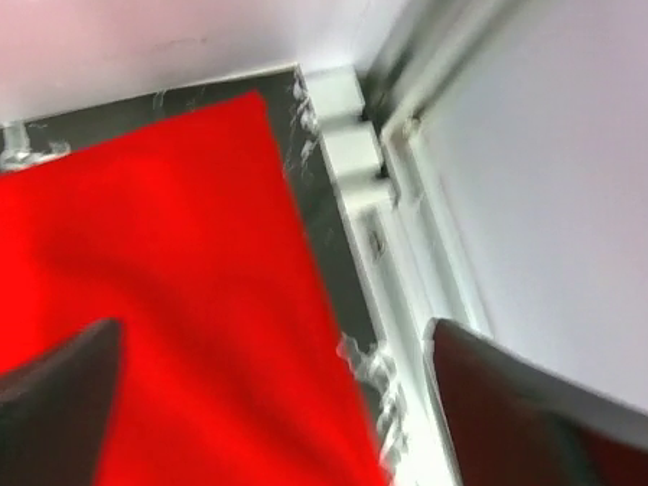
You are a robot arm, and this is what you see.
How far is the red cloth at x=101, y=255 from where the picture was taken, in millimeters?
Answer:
213
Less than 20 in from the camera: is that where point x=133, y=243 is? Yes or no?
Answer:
Yes.
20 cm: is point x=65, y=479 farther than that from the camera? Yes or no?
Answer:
No.
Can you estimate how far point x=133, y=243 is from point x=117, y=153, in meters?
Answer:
0.039
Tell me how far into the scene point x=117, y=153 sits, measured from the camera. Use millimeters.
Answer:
225
